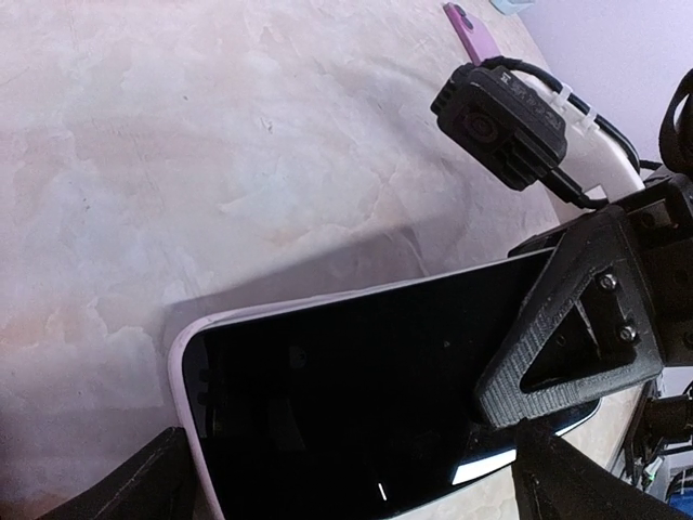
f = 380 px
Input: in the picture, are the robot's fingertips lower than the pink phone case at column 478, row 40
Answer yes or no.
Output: Yes.
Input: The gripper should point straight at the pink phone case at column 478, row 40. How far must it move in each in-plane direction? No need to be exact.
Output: The planar move that aligns the end effector with the pink phone case is 13 centimetres to the right and 14 centimetres up.
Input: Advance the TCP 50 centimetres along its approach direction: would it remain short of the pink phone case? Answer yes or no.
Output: No.
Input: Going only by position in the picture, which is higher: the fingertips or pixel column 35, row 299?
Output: In the picture, pixel column 35, row 299 appears higher than the fingertips.
